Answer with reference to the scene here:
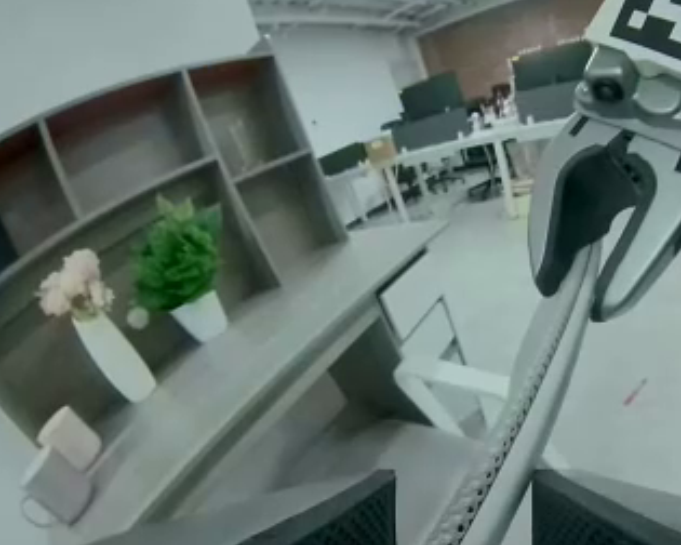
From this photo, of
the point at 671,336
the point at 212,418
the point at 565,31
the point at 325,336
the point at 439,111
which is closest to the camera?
the point at 212,418

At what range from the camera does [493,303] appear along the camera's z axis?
5.374 feet

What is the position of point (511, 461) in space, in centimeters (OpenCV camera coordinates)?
(4.7, 5.6, 7.6)

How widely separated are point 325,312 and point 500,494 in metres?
0.54

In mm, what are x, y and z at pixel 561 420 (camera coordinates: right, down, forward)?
(687, 481, 813)

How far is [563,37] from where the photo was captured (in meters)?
3.51

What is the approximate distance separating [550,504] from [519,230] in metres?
2.69

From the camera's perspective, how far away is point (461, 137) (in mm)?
2613

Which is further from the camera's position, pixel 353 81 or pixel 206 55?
pixel 353 81

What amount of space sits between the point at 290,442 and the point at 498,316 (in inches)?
46.31

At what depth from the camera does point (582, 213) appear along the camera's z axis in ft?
0.55

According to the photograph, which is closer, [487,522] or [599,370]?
[487,522]

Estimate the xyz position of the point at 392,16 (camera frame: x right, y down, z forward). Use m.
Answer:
(0.508, -3.892, 4.390)

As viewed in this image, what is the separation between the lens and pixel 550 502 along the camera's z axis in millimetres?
60

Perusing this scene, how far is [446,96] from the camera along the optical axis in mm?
2607

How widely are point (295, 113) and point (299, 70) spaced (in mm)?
3908

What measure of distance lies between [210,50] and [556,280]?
1102 millimetres

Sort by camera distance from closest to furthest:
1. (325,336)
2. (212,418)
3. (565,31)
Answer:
(212,418), (325,336), (565,31)

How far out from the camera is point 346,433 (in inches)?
34.03

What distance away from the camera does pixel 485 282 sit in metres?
1.88

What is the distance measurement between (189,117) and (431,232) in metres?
0.63

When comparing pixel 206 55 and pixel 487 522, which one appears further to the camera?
pixel 206 55

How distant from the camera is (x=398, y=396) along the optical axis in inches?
32.03
